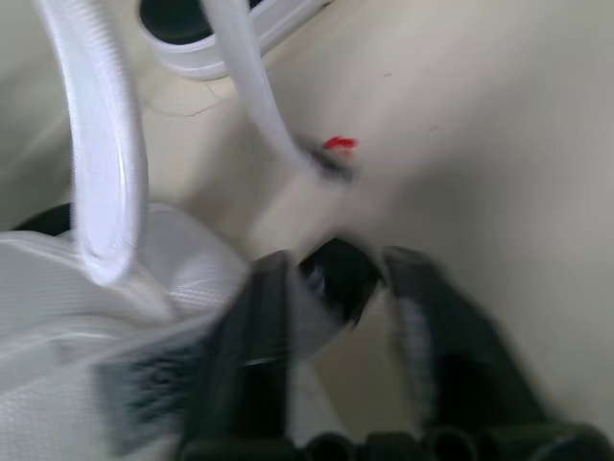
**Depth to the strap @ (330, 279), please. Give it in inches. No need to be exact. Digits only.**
4

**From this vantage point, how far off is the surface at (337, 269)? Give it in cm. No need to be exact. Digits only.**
10

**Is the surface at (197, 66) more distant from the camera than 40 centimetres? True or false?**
False

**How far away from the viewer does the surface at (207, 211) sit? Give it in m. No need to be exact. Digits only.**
0.15

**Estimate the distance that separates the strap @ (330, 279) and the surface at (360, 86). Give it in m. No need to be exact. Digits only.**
0.09

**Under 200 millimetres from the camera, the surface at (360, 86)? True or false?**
True

